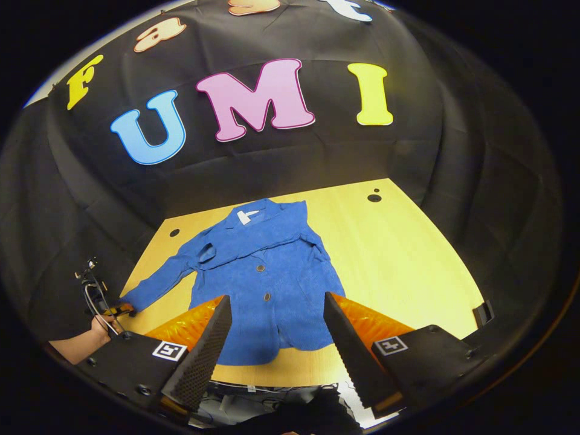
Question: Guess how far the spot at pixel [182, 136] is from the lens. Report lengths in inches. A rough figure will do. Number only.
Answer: 23

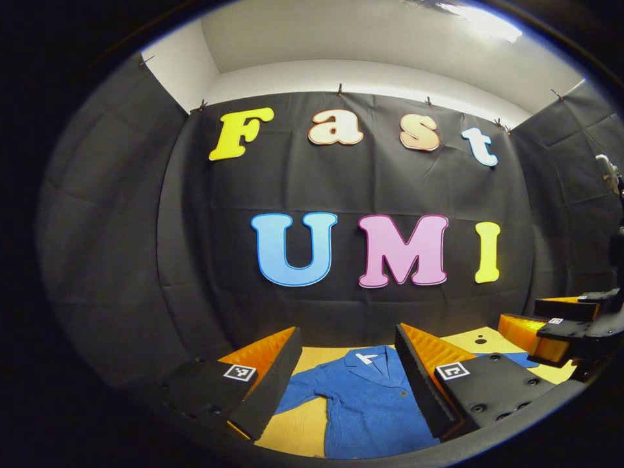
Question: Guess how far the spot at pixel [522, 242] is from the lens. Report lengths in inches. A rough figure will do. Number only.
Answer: 24

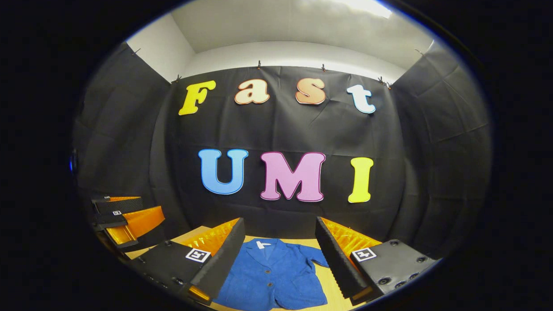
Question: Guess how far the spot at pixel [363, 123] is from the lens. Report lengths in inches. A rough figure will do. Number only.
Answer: 30

